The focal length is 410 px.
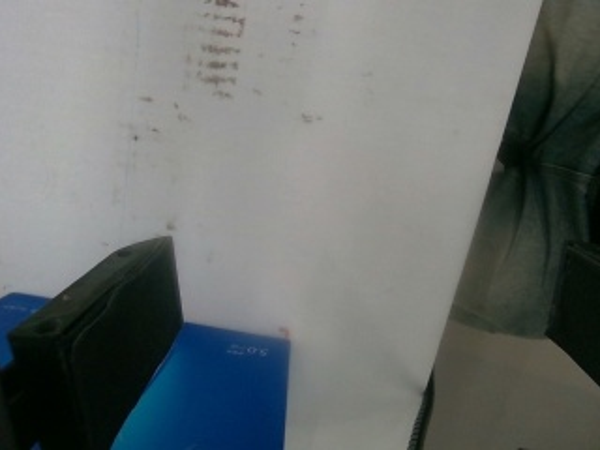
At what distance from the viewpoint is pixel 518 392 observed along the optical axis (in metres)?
1.18

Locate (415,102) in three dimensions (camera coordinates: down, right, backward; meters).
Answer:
(-0.099, 0.094, -0.324)

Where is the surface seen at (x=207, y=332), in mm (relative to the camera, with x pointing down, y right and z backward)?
(94, -80, -358)

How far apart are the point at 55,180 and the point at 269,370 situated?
23.1cm

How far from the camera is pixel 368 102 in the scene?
32.4cm

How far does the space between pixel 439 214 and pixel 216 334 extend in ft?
0.72

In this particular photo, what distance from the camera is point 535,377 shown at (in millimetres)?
1168

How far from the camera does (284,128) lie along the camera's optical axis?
0.33 m

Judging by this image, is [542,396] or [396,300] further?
[542,396]

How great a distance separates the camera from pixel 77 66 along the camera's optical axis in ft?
1.04

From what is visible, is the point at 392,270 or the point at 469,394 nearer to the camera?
the point at 392,270

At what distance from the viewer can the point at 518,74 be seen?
1.047 ft

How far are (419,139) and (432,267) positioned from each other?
0.372ft

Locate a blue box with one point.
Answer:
[205, 394]

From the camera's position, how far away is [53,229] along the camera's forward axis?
349 mm

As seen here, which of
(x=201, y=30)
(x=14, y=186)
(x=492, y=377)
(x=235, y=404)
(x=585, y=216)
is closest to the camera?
(x=235, y=404)

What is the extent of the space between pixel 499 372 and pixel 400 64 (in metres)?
1.14

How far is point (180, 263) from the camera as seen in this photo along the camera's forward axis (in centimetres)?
35.7
